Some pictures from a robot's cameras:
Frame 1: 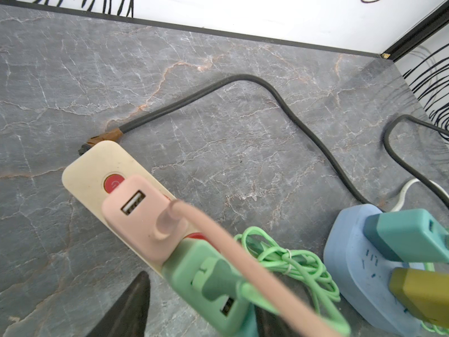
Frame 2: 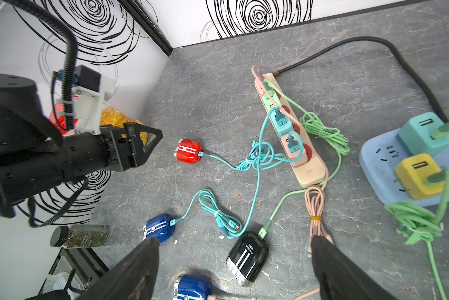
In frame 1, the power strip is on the right.
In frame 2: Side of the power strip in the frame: right.
